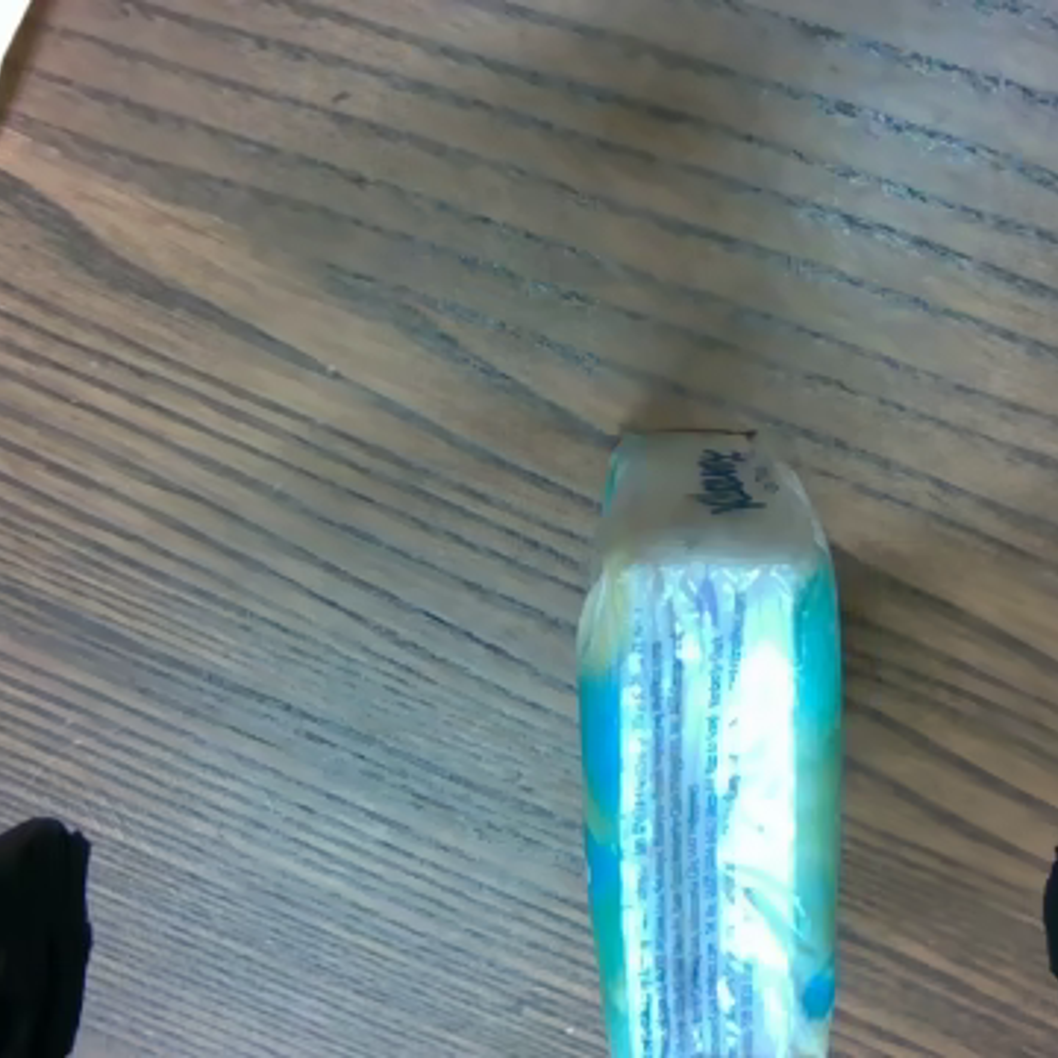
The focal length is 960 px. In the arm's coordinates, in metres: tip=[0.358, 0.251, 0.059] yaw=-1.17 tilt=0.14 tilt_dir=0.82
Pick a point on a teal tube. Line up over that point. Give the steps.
Teal tube: pixel (715, 768)
Spot straight below the gripper: (596, 804)
Gap right in the image: about 0.013 m
Gap up in the image: about 0.005 m
Image right, in the arm's axes = (cos(yaw), sin(yaw)) = (cos(-1.17), sin(-1.17)) = (0.390, -0.921)
Image up, in the arm's axes = (-sin(yaw), cos(yaw)) = (0.921, 0.390)
Move = gap right * image right + gap up * image up = 0.013 * (0.390, -0.921) + 0.005 * (0.921, 0.390) = (0.010, -0.010) m
Goal = tip + move = (0.358, 0.251) + (0.010, -0.010) = (0.368, 0.241) m
Distance to move = sqrt(0.010^2 + (-0.010)^2) = 0.014 m
Already lined up (within 0.02 m)? 0.014 < 0.02, so yes
